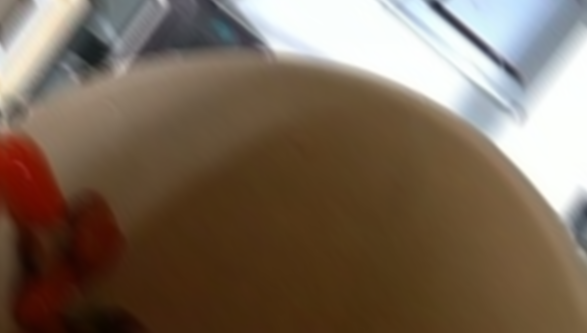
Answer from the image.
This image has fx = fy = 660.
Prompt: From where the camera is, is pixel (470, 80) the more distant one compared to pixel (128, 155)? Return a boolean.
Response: true

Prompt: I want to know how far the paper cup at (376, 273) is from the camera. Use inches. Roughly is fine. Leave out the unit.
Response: 5

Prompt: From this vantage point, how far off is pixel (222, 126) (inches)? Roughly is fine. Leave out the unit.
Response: 4

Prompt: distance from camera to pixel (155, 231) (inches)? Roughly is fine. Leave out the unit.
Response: 5

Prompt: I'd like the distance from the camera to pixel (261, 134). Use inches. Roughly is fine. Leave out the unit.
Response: 4

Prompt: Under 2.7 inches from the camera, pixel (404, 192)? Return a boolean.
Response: false

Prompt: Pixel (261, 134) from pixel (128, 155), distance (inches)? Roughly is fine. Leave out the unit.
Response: 1

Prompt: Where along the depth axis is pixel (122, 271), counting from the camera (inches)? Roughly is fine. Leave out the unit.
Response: 5

